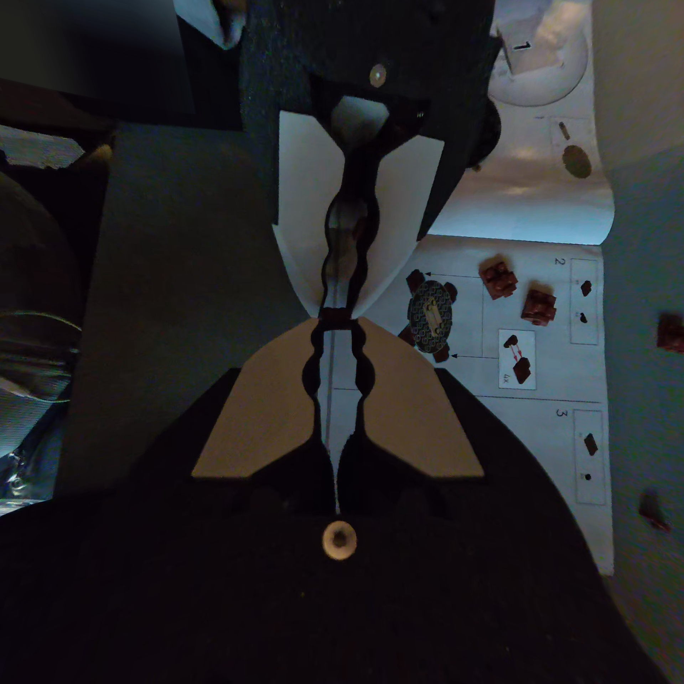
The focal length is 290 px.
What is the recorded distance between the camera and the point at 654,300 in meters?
0.185

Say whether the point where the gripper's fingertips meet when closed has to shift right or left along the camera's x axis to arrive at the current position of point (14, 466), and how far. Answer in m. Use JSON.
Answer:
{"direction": "left", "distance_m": 0.249}

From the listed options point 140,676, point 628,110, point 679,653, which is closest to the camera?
point 140,676

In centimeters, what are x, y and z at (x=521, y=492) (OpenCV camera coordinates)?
(3.8, 3.2, 6.0)

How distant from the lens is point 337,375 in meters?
0.175

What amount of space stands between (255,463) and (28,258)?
0.266 m

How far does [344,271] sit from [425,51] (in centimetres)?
10.3

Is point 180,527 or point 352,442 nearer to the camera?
point 180,527

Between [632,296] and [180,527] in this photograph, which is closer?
[180,527]

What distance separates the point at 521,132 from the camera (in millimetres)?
195

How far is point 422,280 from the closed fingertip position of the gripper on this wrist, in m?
0.071

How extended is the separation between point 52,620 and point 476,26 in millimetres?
306

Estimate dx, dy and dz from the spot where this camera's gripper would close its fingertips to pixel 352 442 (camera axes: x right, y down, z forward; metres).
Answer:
(0.007, 0.070, 0.025)

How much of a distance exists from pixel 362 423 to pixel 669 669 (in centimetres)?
25.9

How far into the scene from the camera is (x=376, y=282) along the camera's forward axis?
14.8cm

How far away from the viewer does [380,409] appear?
0.080 m

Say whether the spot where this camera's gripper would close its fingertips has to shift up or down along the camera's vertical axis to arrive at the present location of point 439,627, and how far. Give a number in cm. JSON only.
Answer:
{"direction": "down", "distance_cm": 5.1}

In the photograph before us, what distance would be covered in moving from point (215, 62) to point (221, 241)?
4.10 inches

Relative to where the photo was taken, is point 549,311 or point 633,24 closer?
point 549,311

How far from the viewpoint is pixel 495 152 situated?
19.2cm

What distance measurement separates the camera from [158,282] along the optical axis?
177 millimetres

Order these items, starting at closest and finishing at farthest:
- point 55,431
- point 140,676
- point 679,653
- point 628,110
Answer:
point 140,676 < point 679,653 < point 628,110 < point 55,431

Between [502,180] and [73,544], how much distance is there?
317 mm

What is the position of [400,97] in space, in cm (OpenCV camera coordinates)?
(2.2, -9.2, 10.8)

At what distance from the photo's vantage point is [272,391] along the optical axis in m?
0.085

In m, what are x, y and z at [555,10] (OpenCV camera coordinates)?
(0.153, -0.237, 0.205)

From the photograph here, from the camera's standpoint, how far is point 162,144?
0.609ft
